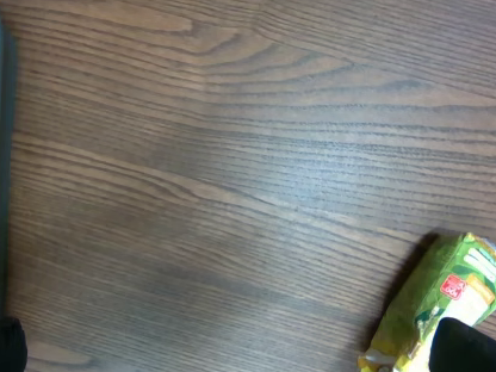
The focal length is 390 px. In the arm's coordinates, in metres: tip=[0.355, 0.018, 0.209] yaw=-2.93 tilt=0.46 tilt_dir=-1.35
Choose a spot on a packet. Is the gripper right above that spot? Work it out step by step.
Packet: at (463, 280)
Spot straight below the gripper: (222, 245)
Gap right in the picture ≈ 0.166 m
Gap up in the picture ≈ -0.017 m
Picture right, in the arm's axes = (cos(yaw), sin(yaw)) = (cos(-2.93), sin(-2.93)) = (-0.978, -0.210)
Picture up, in the arm's axes = (-sin(yaw), cos(yaw)) = (0.210, -0.978)
Move = gap right · picture right + gap up · picture up = 0.166 · (-0.978, -0.210) + (-0.017) · (0.210, -0.978) = (-0.166, -0.018) m
New position = tip + move = (0.355, 0.018) + (-0.166, -0.018) = (0.189, 0.000) m
Distance to move = √((-0.166)² + (-0.018)²) = 0.167 m
Lined up (within 0.02 m)? 0.167 ≥ 0.02, so no
